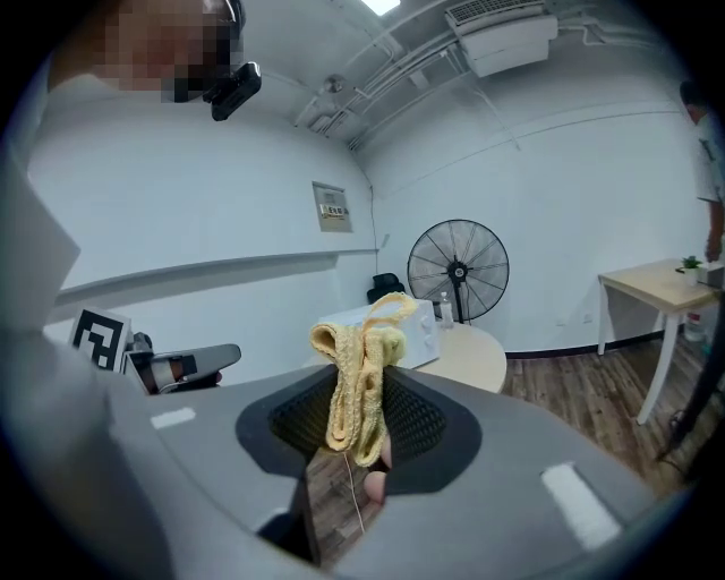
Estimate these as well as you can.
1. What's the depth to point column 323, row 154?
Around 1696 mm.
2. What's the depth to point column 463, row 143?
Around 1314 mm.
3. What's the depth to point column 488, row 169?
Around 1245 mm.
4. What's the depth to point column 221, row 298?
Around 1030 mm.
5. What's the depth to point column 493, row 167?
Around 1211 mm.
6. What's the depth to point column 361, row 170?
Around 2154 mm.
